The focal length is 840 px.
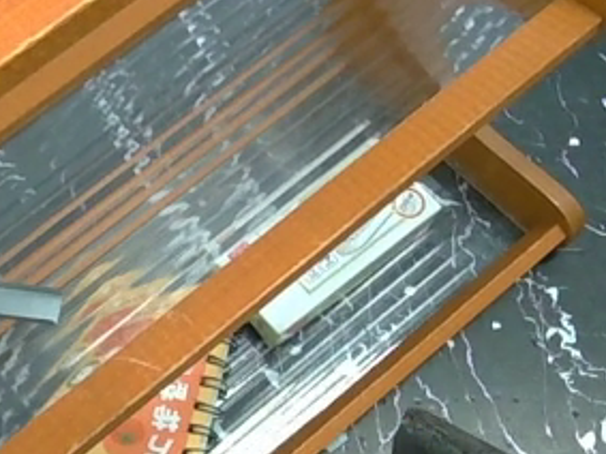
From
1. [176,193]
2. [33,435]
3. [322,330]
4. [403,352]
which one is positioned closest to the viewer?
[33,435]

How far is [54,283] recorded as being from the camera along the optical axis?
31.5 centimetres

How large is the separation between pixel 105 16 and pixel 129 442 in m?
0.27

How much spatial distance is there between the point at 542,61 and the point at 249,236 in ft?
0.44

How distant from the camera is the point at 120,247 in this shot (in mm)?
324

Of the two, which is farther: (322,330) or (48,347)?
(322,330)

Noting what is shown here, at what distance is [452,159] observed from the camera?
0.51 m

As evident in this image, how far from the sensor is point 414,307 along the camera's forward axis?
18.77 inches

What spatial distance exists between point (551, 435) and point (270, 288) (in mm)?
214

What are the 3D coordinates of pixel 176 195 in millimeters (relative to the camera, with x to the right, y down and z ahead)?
(-51, -12, 336)

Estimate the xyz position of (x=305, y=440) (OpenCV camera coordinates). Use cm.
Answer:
(0.1, 10.6, 41.5)

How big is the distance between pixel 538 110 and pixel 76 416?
0.36 meters

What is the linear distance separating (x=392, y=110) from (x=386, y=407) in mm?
172

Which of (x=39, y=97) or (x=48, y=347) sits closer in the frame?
(x=48, y=347)

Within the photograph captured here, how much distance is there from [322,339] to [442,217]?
0.10 metres

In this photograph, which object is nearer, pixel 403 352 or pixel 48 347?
pixel 48 347

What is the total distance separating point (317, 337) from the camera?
1.528ft

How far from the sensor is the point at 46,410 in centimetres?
28.0

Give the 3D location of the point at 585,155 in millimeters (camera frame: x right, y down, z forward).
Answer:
(160, -39, 526)

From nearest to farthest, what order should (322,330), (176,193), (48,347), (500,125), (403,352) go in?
(48,347)
(176,193)
(403,352)
(322,330)
(500,125)

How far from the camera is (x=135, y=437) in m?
0.42

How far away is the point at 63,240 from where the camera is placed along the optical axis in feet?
1.06

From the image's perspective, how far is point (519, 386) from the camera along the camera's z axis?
0.46 m
